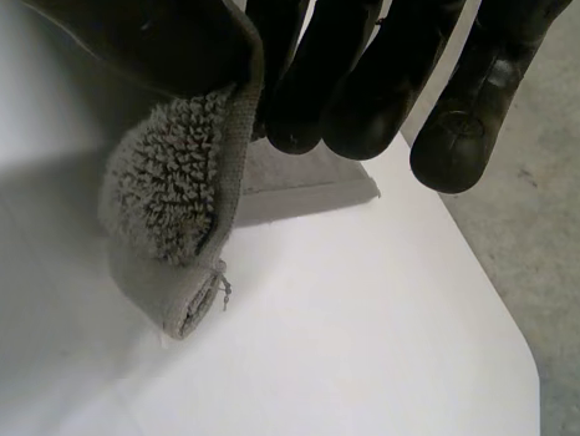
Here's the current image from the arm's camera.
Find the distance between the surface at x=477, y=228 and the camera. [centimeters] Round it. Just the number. 65
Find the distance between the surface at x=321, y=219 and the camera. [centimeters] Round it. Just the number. 38
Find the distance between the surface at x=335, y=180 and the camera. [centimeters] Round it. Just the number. 43
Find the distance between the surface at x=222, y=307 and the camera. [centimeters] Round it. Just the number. 26
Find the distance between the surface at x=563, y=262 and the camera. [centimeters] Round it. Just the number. 62
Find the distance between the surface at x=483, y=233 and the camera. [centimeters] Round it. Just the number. 65
